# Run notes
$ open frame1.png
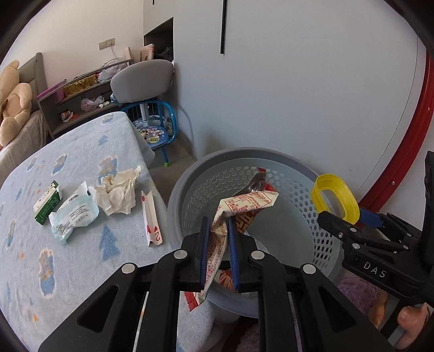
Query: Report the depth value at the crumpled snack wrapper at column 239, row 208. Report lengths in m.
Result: about 0.108 metres
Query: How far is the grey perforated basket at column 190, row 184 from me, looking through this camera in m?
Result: about 0.227 metres
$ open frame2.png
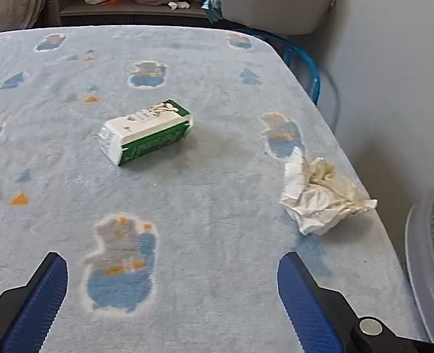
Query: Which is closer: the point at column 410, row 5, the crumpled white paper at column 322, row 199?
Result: the crumpled white paper at column 322, row 199
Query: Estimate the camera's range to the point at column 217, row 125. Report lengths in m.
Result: about 0.364 metres
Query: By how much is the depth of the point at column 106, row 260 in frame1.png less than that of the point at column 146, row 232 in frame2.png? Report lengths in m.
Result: 0.081 metres
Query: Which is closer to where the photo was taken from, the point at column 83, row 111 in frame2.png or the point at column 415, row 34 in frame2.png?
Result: the point at column 83, row 111 in frame2.png
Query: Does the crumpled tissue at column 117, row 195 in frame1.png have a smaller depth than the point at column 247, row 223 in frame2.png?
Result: yes
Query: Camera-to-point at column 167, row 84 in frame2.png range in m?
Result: about 0.420 metres
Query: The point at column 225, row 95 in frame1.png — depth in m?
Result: about 0.508 metres
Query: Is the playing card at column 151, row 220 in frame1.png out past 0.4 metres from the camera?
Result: no
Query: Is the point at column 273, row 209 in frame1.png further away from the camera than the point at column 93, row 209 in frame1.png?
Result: yes
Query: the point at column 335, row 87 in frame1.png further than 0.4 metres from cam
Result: no
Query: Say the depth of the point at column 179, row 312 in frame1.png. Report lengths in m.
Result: about 0.135 metres
